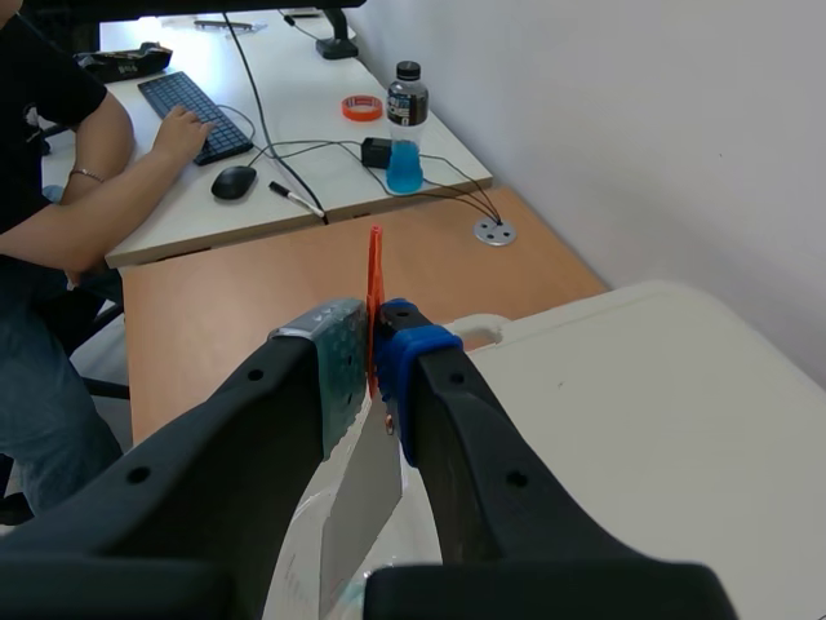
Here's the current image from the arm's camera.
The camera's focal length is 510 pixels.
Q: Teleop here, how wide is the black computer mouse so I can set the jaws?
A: Approx. 68 mm
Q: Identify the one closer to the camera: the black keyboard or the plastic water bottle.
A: The plastic water bottle
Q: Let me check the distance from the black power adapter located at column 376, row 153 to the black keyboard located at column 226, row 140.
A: Approx. 310 mm
